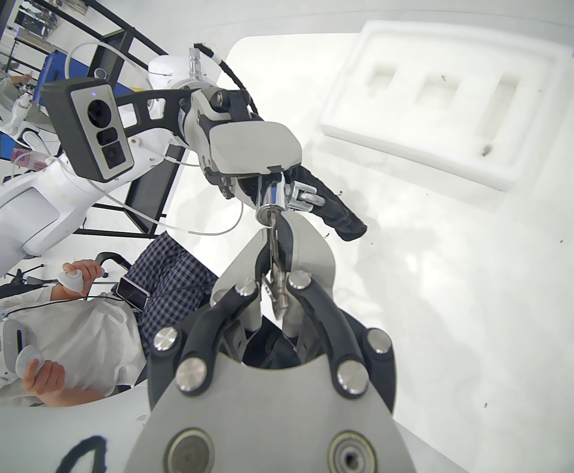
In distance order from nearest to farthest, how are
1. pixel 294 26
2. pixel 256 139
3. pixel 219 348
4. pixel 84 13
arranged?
pixel 219 348
pixel 256 139
pixel 294 26
pixel 84 13

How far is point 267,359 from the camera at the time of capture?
2.446ft

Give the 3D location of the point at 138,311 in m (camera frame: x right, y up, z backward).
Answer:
(-0.491, -0.294, -0.725)

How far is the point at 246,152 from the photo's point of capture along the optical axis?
0.123 meters

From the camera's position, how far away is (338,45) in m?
0.407

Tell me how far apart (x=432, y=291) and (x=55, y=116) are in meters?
0.448

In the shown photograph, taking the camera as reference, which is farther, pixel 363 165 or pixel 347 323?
pixel 363 165

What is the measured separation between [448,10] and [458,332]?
4.107ft

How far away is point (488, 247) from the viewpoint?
27.6 cm

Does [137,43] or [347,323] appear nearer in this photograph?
[347,323]

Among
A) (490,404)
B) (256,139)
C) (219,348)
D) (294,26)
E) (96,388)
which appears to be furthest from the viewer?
(294,26)

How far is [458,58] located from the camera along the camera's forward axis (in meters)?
0.283

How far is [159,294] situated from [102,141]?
694 mm

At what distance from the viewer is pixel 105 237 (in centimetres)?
205.2

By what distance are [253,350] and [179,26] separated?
262.2 cm

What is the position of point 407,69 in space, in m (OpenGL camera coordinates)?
(0.207, 0.253, -0.321)

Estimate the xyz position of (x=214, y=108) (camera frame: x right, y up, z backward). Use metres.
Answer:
(-0.046, 0.085, -0.151)

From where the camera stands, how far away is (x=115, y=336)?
0.640 metres

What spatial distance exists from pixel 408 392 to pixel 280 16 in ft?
5.860

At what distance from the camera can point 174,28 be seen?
1.837 meters

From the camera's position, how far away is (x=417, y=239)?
0.323m

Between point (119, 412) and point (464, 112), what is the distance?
2.019ft
